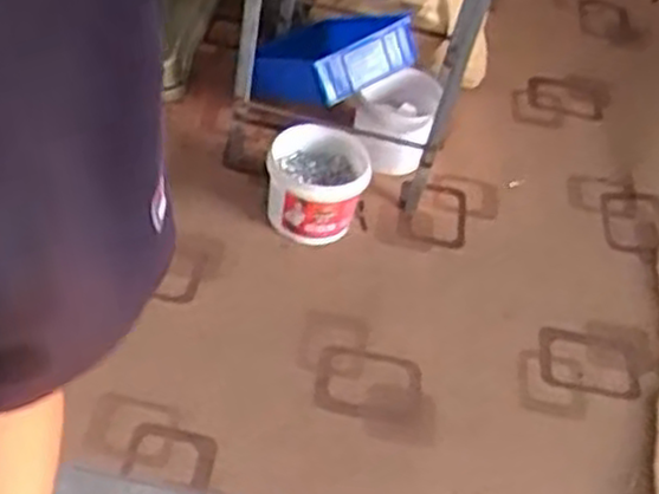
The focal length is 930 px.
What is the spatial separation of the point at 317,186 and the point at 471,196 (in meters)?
0.351

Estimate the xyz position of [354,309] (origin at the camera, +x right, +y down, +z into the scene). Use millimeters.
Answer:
(45, 114, 1703)

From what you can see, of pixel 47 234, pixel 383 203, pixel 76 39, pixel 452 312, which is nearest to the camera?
pixel 76 39

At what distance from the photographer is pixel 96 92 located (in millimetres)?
285

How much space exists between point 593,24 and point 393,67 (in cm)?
80.8

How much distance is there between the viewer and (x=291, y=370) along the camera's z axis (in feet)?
5.242

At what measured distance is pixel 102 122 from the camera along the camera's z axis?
0.294 m

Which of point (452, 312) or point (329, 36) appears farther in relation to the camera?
point (329, 36)

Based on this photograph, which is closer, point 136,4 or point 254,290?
point 136,4

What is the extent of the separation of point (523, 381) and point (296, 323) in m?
0.402

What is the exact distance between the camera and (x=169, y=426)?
145.1 cm

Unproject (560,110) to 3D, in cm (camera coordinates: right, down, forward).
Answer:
(53.1, -31.5, 221.7)

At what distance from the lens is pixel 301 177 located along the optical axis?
1721 mm

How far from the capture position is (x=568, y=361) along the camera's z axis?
5.353 feet

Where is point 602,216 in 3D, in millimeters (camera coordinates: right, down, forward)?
(539, -59, 1896)

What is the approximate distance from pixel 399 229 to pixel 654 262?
47.9 cm

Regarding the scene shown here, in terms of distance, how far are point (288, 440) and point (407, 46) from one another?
808mm

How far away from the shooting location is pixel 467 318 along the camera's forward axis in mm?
1684

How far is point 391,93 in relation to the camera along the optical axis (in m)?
1.863

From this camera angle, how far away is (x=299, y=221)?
1715 mm

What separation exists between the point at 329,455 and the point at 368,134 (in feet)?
2.213

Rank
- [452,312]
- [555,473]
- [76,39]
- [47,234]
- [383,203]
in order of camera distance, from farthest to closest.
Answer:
[383,203]
[452,312]
[555,473]
[47,234]
[76,39]

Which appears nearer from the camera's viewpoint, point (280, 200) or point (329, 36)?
point (280, 200)
